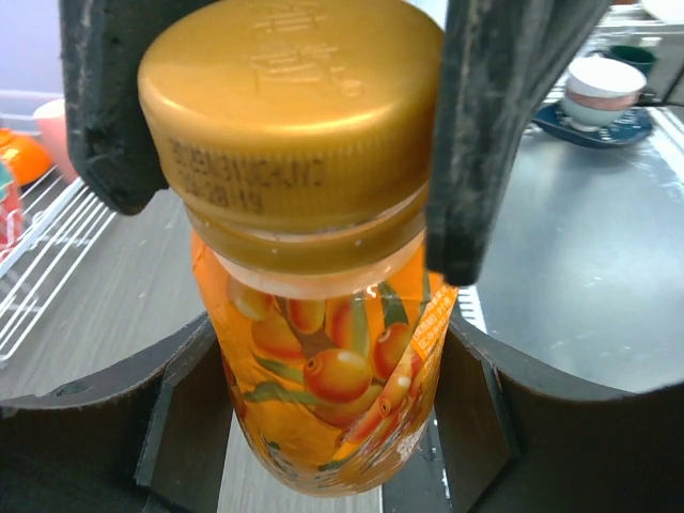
Prompt: Let me know the depth of the fruit-printed label near (x=321, y=395).
Response: Approximately 88 millimetres

Prompt: depth from camera for point (x=583, y=391)
Response: Approximately 70 millimetres

Prompt: How far is point (x=523, y=385) from me, looking through this camera?
Response: Approximately 75 millimetres

Prompt: What distance separates point (x=87, y=237) from the camera?
Response: Approximately 584 millimetres

Prompt: How far is point (x=433, y=379) to point (x=87, y=237)?
Response: Approximately 614 millimetres

